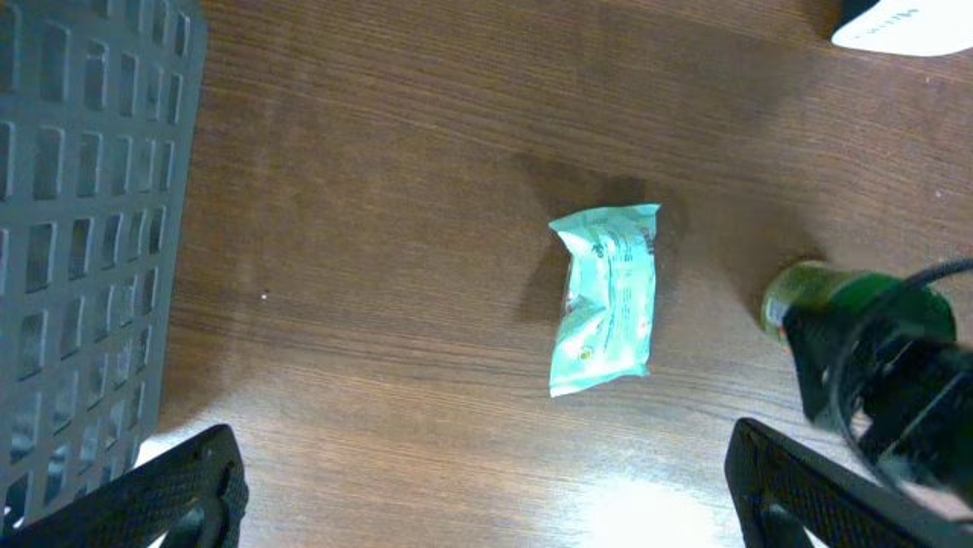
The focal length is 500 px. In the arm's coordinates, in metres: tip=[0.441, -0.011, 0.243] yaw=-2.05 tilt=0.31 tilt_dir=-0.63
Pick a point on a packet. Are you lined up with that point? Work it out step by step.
Packet: at (604, 297)
Going straight down, the gripper lands at: (469, 269)
Error right in the picture ≈ 0.083 m
Error up in the picture ≈ -0.010 m
Picture right, in the arm's axes = (cos(yaw), sin(yaw)) = (cos(-2.05), sin(-2.05)) = (-0.461, -0.887)
Picture up, in the arm's axes = (-sin(yaw), cos(yaw)) = (0.887, -0.461)
Move = error right × picture right + error up × picture up = 0.083 × (-0.461, -0.887) + (-0.010) × (0.887, -0.461) = (-0.047, -0.069) m
Target = tip + move = (0.441, -0.011) + (-0.047, -0.069) = (0.394, -0.080) m
Length of the move = √((-0.047)² + (-0.069)²) = 0.083 m
Lined up (within 0.02 m)? 0.083 ≥ 0.02, so no
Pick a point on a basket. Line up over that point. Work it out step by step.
Basket: at (91, 229)
Going straight down, the gripper lands at: (469, 269)
Error right in the picture ≈ -0.180 m
Error up in the picture ≈ 0.033 m
Picture right, in the arm's axes = (cos(yaw), sin(yaw)) = (cos(-2.05), sin(-2.05)) = (-0.461, -0.887)
Picture up, in the arm's axes = (-sin(yaw), cos(yaw)) = (0.887, -0.461)
Move = error right × picture right + error up × picture up = -0.180 × (-0.461, -0.887) + 0.033 × (0.887, -0.461) = (0.112, 0.144) m
Target = tip + move = (0.441, -0.011) + (0.112, 0.144) = (0.553, 0.133) m
Length of the move = √(0.112² + 0.144²) = 0.182 m
Lined up already (within 0.02 m)? 0.182 ≥ 0.02, so no
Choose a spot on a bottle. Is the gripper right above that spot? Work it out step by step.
Bottle: at (823, 297)
Going straight down, the gripper lands at: (469, 269)
Error right in the picture ≈ 0.205 m
Error up in the picture ≈ -0.005 m
Picture right, in the arm's axes = (cos(yaw), sin(yaw)) = (cos(-2.05), sin(-2.05)) = (-0.461, -0.887)
Picture up, in the arm's axes = (-sin(yaw), cos(yaw)) = (0.887, -0.461)
Move = error right × picture right + error up × picture up = 0.205 × (-0.461, -0.887) + (-0.005) × (0.887, -0.461) = (-0.099, -0.180) m
Target = tip + move = (0.441, -0.011) + (-0.099, -0.180) = (0.342, -0.191) m
Length of the move = √((-0.099)² + (-0.180)²) = 0.205 m
Lined up (within 0.02 m)? 0.205 ≥ 0.02, so no
